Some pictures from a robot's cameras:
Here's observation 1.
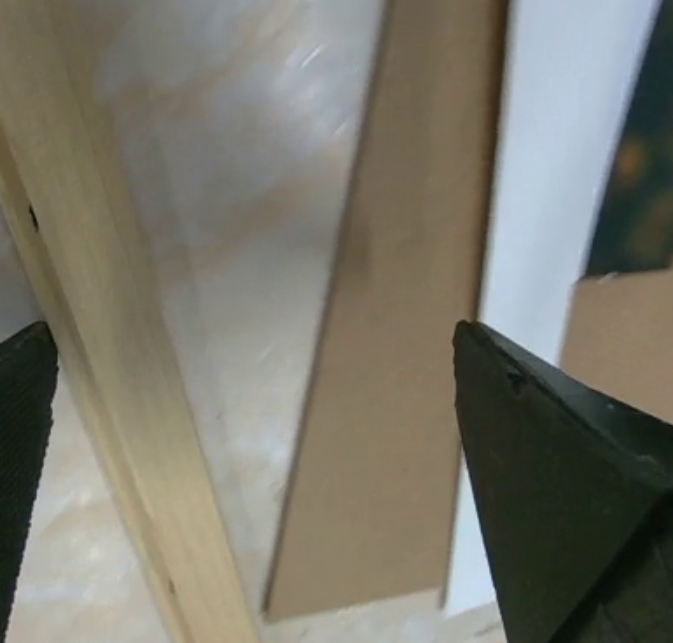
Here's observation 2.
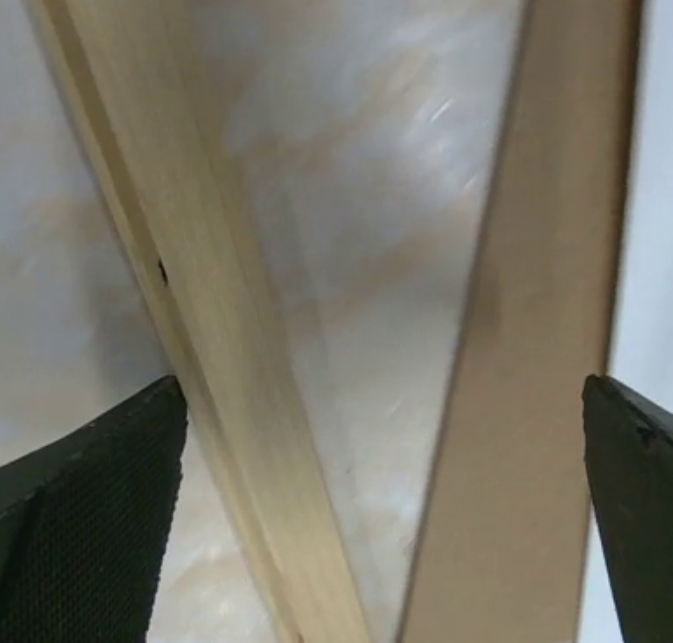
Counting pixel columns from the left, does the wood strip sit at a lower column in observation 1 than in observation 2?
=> yes
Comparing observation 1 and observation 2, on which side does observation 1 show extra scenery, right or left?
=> right
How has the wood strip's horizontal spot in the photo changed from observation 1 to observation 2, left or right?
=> right
